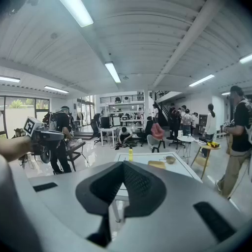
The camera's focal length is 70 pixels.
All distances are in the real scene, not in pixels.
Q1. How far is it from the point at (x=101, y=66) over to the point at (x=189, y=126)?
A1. 13.2 ft

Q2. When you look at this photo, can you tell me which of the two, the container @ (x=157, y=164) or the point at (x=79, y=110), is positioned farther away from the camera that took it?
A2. The point at (x=79, y=110)

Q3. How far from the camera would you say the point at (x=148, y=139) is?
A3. 5.7 ft

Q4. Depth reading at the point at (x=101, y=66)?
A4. 6.2 ft

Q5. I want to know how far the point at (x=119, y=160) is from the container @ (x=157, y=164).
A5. 1.4 ft

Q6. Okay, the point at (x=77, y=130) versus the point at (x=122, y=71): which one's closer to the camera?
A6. The point at (x=122, y=71)

